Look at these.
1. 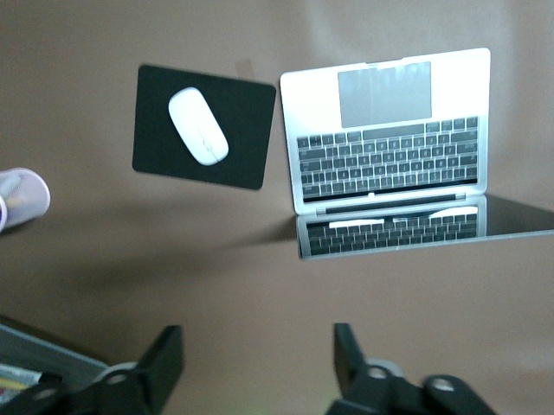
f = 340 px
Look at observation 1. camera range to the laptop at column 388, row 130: 50 cm.
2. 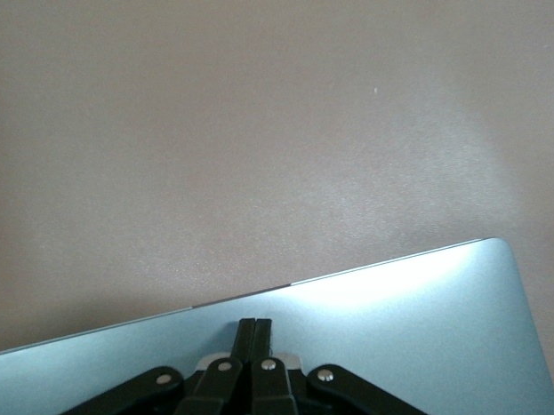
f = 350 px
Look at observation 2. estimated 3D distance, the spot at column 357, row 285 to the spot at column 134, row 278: 12 cm.
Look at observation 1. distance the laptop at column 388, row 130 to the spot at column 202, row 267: 37 cm.
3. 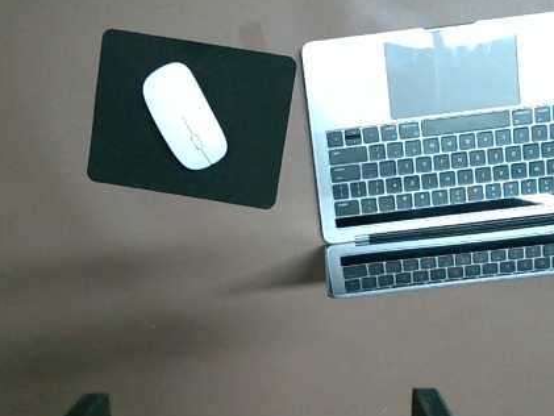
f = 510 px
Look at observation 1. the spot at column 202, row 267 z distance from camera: 56 cm.
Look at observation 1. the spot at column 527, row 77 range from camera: 49 cm.
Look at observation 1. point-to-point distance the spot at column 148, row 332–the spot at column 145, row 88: 41 cm.
